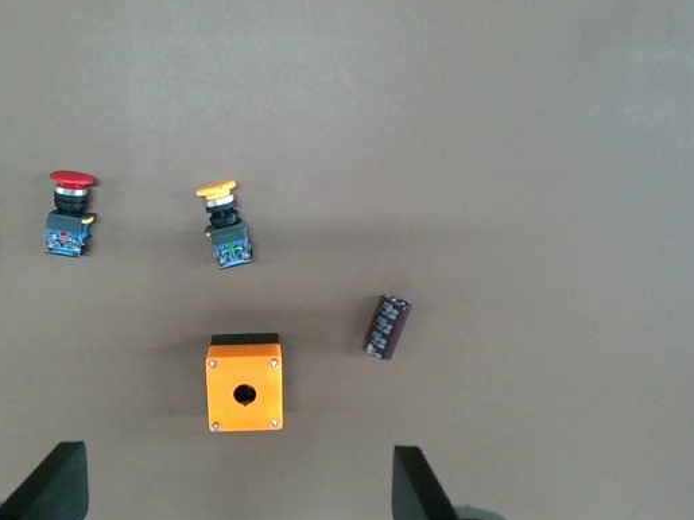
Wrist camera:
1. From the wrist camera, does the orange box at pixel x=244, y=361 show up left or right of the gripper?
left
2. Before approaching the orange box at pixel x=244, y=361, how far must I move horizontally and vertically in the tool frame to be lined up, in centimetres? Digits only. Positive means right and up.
-2, -7
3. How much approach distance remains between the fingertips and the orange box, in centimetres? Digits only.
33
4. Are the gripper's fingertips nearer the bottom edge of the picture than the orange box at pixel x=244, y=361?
yes
